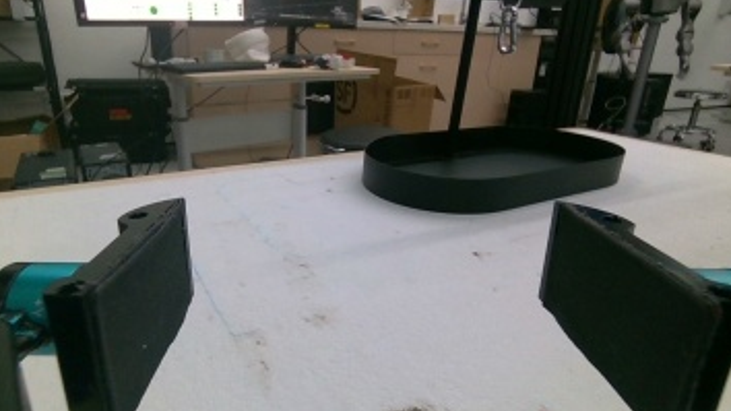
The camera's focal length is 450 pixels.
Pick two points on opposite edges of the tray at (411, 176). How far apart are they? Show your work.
True size ≈ 25.2 cm
Edge pixels: (364, 169), (618, 169)
Size in pixels = 618 − 364 = 254 px
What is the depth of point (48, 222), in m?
0.355
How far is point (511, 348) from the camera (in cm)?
21.6
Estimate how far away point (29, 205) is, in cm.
39.2
